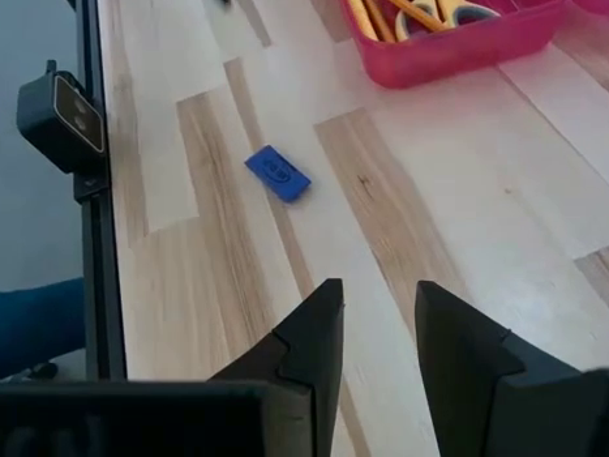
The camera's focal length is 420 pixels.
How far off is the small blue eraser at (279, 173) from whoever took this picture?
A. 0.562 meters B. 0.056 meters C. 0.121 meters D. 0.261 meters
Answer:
D
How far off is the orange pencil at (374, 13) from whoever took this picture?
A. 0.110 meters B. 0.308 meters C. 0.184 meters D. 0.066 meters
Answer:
B
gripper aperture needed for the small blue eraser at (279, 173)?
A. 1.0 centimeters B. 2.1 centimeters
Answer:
B
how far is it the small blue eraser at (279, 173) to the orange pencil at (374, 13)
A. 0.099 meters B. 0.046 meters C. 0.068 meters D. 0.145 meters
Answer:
D
